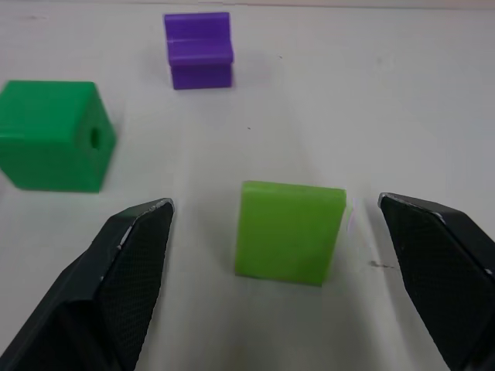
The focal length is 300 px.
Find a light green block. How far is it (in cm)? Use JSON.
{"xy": [289, 223], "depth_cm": 8.8}
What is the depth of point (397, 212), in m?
0.090
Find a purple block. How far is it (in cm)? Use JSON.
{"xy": [198, 36], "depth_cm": 15.8}
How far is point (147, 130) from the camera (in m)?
0.140
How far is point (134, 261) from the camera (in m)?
0.069
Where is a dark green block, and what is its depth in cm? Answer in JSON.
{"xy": [57, 134], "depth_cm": 9.7}
